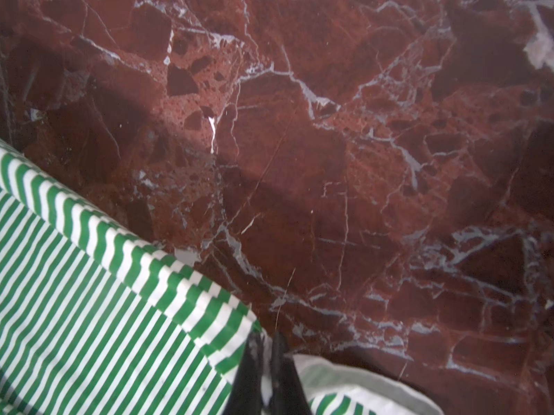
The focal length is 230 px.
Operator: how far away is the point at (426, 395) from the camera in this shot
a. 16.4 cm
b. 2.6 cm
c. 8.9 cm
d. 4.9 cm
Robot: a
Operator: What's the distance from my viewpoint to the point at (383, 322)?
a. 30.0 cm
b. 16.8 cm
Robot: b
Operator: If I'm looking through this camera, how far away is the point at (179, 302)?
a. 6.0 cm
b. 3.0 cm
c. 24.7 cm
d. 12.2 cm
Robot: d
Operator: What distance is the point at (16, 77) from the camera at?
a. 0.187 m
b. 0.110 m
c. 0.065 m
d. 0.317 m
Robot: a
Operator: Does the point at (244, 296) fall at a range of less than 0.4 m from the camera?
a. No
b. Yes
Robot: b
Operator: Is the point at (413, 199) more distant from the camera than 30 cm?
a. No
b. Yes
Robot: a
